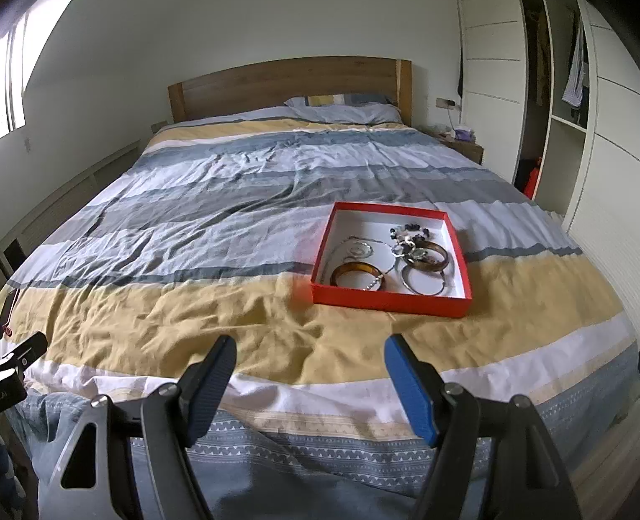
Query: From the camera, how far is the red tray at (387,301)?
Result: 11.7 inches
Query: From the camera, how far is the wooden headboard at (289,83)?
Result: 59.7 inches
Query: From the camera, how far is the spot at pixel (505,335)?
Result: 10.0 inches
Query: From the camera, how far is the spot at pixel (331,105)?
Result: 58.5 inches
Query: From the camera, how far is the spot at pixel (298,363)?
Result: 10.1 inches
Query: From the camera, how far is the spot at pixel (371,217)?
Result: 18.0 inches
